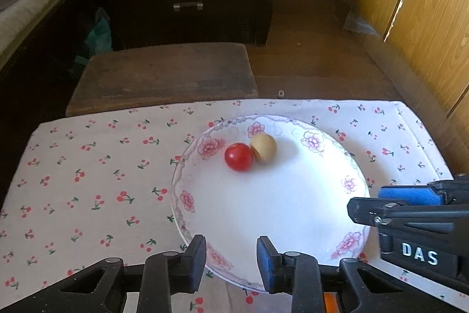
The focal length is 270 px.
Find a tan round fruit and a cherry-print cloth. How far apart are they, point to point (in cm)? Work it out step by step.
Tan round fruit: pixel (264, 147), depth ≈ 26.8 cm
Cherry-print cloth: pixel (92, 189), depth ≈ 25.9 cm
Gap across the image ≈ 18.8 cm
Depth gap = 26.8 − 25.9 = 0.9 cm
Straight-line distance = √(gap across the image² + depth gap²) = √(18.8² + 0.9²) = 18.8 cm
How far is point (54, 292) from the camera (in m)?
0.06
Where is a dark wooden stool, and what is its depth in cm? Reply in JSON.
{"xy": [163, 75], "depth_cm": 36.5}
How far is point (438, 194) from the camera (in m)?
0.14
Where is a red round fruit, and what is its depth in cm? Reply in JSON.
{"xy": [239, 156], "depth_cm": 26.1}
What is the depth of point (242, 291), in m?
0.22
